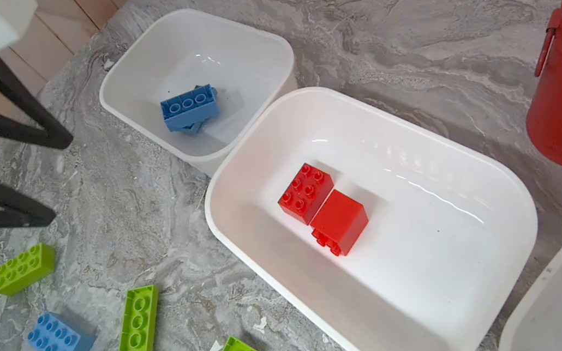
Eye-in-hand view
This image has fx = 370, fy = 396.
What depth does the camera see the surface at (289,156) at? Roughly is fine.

Roughly 39 cm.

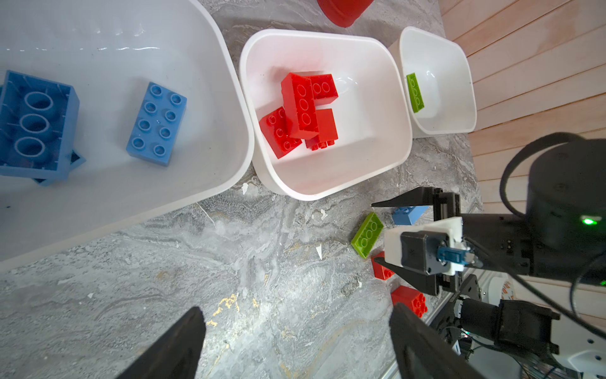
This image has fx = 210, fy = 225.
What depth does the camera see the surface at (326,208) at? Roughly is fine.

Roughly 30 cm.

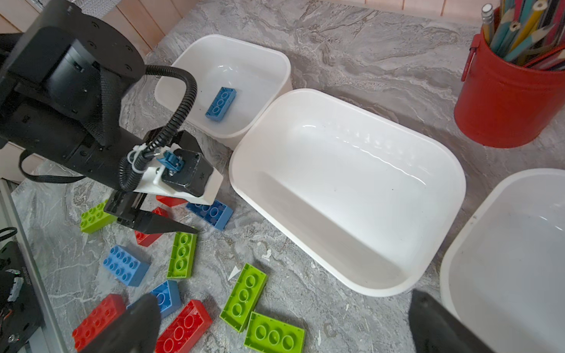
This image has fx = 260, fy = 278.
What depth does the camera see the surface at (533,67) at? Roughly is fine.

Roughly 21 cm.

